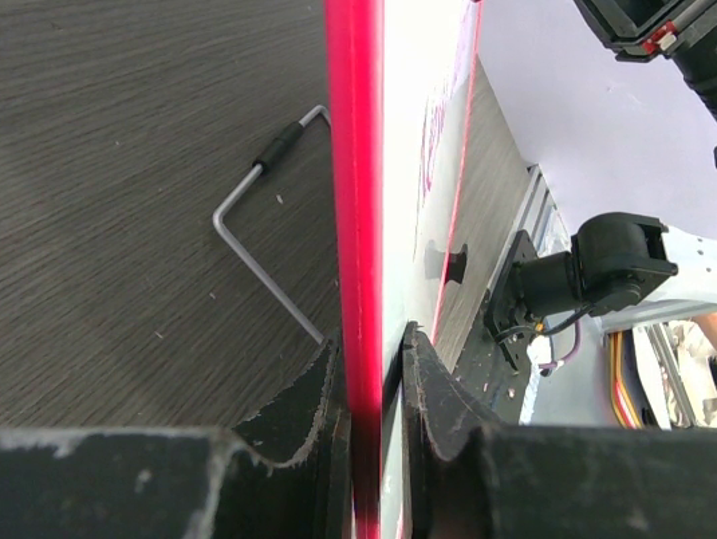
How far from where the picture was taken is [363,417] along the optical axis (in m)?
0.099

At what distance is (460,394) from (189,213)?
0.194m

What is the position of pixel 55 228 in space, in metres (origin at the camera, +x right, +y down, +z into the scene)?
(-0.116, -0.016, 0.206)

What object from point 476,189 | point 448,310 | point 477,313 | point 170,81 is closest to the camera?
point 170,81

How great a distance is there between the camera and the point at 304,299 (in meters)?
0.306

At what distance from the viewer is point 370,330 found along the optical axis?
0.290 feet

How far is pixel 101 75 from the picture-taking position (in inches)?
9.48

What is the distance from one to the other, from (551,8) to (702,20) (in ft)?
1.476

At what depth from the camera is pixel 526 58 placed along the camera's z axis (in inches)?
28.57

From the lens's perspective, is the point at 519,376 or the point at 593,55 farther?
the point at 593,55

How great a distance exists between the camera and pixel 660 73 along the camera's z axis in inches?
26.68

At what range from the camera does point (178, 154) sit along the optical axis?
0.264 metres

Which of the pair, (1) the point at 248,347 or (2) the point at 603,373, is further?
(2) the point at 603,373

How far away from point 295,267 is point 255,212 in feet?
0.127

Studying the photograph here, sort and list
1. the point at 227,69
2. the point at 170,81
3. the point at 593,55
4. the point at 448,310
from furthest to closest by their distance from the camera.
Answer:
the point at 593,55, the point at 448,310, the point at 227,69, the point at 170,81

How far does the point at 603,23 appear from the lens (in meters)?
0.323

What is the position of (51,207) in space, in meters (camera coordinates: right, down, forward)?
(-0.118, -0.024, 0.207)

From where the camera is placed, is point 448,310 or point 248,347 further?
point 448,310

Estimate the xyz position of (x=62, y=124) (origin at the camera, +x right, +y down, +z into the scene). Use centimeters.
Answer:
(-12.1, -5.9, 22.0)

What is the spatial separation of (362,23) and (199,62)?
0.845 ft

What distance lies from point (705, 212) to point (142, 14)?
78.6 cm

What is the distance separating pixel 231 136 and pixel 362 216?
24.0 centimetres

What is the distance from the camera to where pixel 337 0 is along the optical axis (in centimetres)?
6.3
